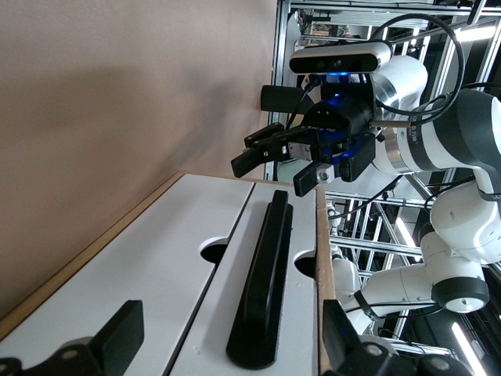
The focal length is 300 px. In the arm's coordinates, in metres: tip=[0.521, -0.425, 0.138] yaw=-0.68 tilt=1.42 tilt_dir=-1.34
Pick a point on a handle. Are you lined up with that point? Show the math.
Handle: pixel (264, 291)
Where the gripper would land, going straight down: (3, 268)
Offset right in the picture ≈ 0.017 m
Offset up in the picture ≈ -0.010 m
Picture right, in the arm's axes = (cos(yaw), sin(yaw)) = (cos(-0.68), sin(-0.68)) = (0.778, -0.629)
Picture up, in the arm's axes = (-sin(yaw), cos(yaw)) = (0.629, 0.778)
Move = offset right * picture right + offset up * picture up = 0.017 * (0.778, -0.629) + (-0.010) * (0.629, 0.778) = (0.007, -0.018) m
Goal = tip + move = (0.521, -0.425) + (0.007, -0.018) = (0.528, -0.443) m
Distance to move = sqrt(0.007^2 + (-0.018)^2) = 0.019 m
Lined up (within 0.02 m)? 0.019 < 0.02, so yes
